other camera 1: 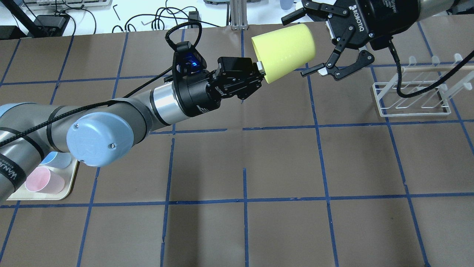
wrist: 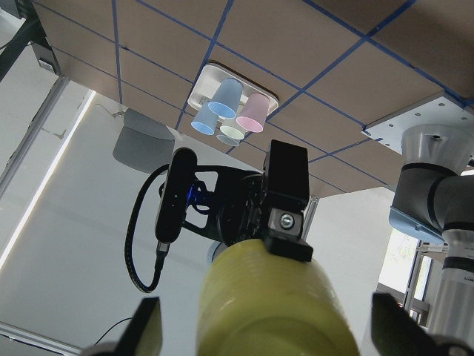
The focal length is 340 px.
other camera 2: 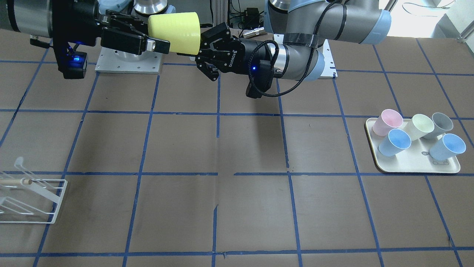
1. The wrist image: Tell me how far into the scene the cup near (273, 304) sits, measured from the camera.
Around 16.0 centimetres
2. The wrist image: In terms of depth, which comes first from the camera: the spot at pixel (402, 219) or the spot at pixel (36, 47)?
The spot at pixel (402, 219)
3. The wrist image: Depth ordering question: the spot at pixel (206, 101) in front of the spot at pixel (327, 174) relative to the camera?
Yes
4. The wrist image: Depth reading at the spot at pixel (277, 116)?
Around 99.7 centimetres
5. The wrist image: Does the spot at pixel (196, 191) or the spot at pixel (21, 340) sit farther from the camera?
The spot at pixel (21, 340)
